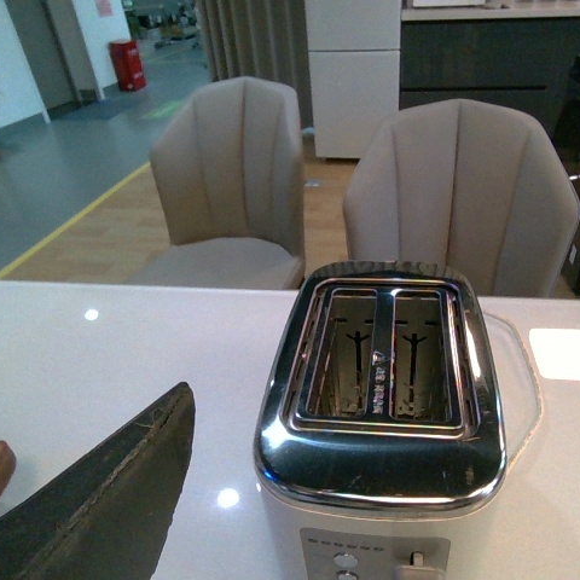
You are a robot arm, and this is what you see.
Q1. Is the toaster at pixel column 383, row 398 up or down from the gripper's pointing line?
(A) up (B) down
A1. (B)

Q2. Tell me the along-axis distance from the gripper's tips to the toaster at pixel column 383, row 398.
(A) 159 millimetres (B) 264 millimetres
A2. (A)

